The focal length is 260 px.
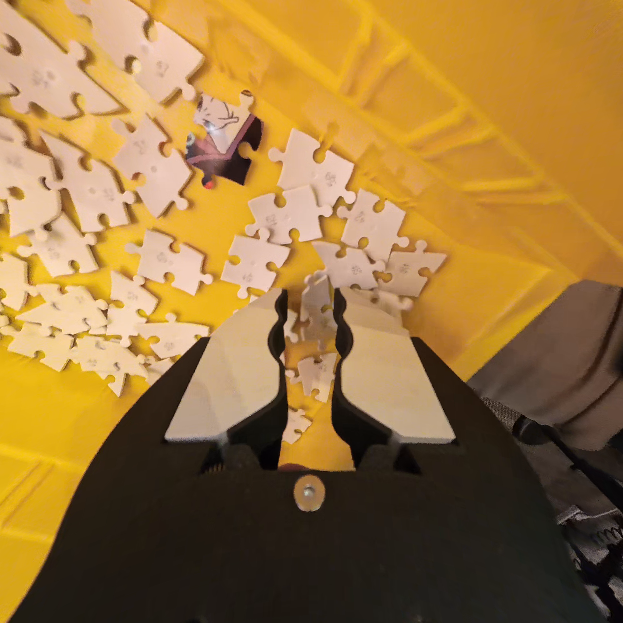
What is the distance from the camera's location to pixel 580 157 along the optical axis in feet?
0.151

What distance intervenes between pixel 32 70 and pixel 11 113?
0.069 ft

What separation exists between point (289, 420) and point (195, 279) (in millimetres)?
115

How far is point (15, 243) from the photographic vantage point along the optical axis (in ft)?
0.418

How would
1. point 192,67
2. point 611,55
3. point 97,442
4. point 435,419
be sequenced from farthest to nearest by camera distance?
1. point 97,442
2. point 192,67
3. point 435,419
4. point 611,55

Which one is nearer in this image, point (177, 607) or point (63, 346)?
point (177, 607)

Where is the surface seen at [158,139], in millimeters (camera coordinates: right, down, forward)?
(-64, -72, 110)

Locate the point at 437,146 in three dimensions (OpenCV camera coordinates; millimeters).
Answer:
(32, -42, 67)

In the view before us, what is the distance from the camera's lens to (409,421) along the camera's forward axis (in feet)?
0.215

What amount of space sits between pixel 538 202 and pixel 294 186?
9.0cm

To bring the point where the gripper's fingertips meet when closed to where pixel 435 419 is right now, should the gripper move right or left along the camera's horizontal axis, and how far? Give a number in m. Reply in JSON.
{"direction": "right", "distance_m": 0.031}

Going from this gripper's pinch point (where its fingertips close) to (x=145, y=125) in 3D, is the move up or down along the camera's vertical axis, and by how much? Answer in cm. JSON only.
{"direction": "up", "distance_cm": 6.6}

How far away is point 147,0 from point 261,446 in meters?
0.152

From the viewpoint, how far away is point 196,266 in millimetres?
133

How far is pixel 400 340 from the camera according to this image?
0.092 metres

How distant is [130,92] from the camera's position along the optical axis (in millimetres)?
105

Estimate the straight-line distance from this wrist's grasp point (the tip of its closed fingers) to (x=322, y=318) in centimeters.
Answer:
1.7

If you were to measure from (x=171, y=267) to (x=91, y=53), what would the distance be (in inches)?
3.29

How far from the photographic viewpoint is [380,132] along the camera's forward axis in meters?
0.076

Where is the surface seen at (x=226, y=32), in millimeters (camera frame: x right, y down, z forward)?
(-26, -84, 79)

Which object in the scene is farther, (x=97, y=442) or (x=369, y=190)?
(x=97, y=442)

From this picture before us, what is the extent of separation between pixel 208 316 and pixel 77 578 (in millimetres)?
117

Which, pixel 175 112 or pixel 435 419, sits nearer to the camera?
pixel 435 419

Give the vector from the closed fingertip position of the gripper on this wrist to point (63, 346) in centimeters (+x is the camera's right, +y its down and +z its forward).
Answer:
(-14.4, 3.1, 0.8)

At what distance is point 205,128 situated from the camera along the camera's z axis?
0.108m

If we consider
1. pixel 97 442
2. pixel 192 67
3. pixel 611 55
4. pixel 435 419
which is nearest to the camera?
pixel 611 55

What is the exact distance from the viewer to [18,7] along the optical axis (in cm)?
9.3
